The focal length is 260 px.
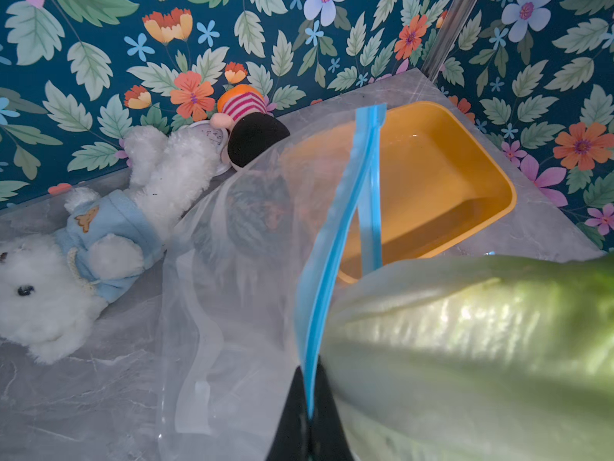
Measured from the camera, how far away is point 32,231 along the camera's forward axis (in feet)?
1.297

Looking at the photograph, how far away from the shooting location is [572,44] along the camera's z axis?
1.476ft

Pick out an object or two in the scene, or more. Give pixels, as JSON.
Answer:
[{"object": "held cabbage", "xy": [517, 339]}]

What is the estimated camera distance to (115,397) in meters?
0.317

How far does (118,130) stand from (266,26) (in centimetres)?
28.3

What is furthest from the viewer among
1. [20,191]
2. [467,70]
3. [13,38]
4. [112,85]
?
[467,70]

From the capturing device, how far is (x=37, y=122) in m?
0.363

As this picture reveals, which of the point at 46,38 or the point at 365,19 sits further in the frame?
the point at 365,19

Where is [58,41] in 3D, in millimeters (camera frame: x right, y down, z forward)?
(-295, -212, 316)

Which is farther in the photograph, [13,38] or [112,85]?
[112,85]

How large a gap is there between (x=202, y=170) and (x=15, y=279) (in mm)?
212

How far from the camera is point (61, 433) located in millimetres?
299

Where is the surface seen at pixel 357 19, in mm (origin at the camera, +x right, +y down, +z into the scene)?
(96, -373, 483)

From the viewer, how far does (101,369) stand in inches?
12.91

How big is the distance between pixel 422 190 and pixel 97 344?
550 millimetres

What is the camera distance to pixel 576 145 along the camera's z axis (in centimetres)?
49.4

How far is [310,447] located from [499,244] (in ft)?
1.728

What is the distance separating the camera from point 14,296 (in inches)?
10.66
